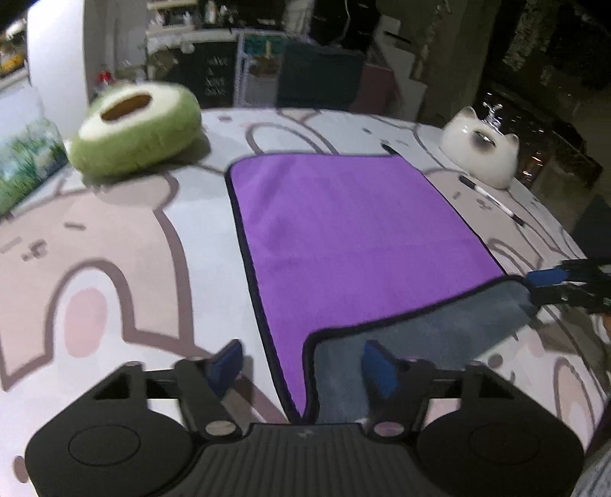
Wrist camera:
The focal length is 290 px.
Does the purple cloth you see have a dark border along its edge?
Yes, the purple cloth has a dark border along its edge.
Is the distance from the camera to the marker pen at <493, 199> smaller than the distance from the camera to the point at <412, 336>?
No
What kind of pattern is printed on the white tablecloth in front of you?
Cartoon animals
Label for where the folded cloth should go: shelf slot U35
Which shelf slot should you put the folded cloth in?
Slot U35
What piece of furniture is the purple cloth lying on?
Table
